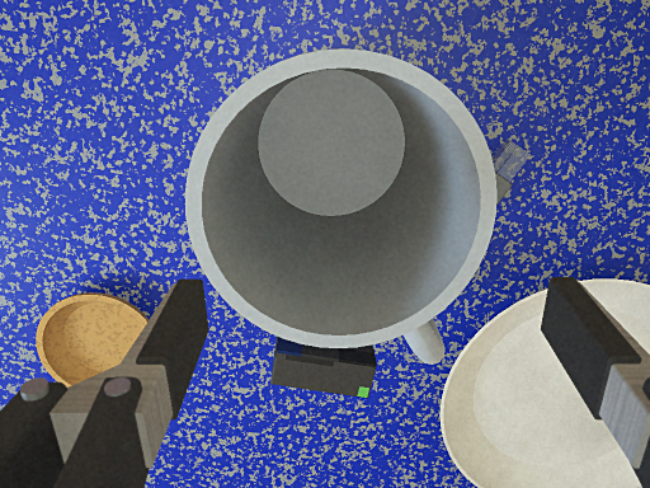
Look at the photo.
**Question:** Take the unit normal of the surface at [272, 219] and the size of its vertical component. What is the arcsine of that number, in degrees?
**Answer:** 5

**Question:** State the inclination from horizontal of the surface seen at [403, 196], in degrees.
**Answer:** 85

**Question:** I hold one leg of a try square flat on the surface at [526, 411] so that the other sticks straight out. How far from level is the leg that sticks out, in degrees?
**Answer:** 90

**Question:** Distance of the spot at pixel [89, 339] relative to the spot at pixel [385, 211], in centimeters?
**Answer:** 16.9

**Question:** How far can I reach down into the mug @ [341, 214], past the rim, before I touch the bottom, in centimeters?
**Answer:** 10.1

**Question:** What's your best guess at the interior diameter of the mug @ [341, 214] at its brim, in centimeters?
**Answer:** 8.0

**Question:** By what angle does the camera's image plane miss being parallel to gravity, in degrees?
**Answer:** 69

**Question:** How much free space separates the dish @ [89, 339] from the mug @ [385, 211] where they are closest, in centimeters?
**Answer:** 8.5

